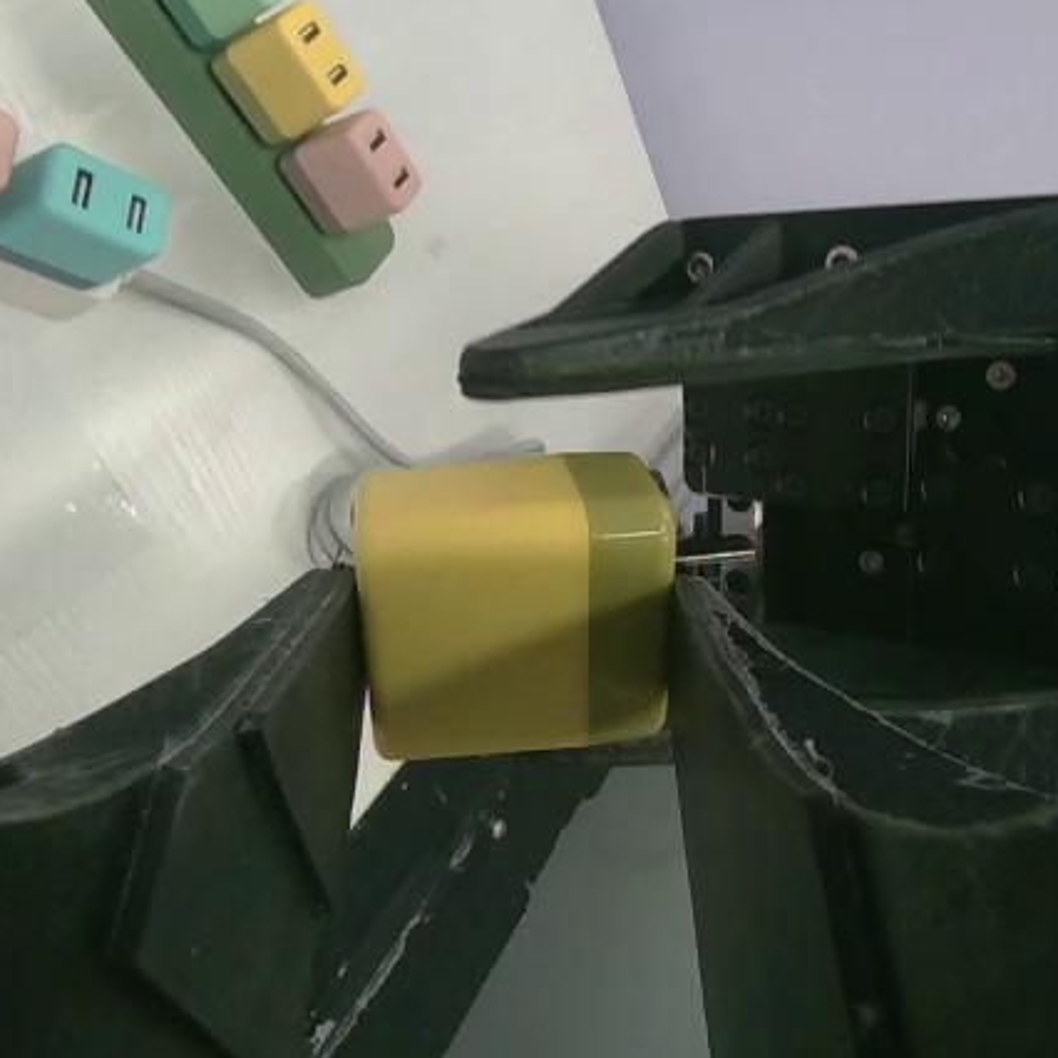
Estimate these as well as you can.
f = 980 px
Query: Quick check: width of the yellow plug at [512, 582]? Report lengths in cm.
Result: Roughly 4 centimetres.
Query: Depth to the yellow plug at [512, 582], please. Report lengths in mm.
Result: 133 millimetres from the camera.
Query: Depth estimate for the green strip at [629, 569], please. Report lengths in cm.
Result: Approximately 13 centimetres.
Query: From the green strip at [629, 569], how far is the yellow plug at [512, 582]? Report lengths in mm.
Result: Somewhere around 16 millimetres.
